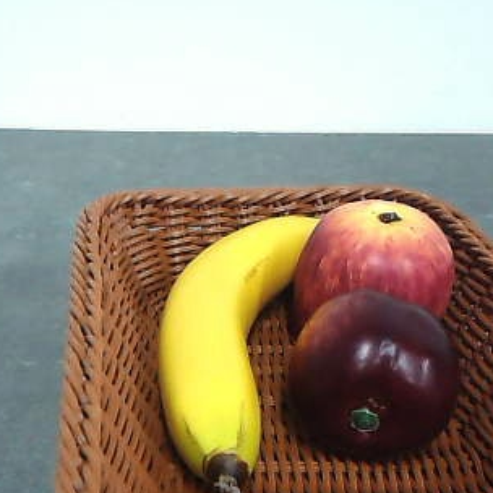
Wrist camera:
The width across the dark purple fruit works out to 61 millimetres.
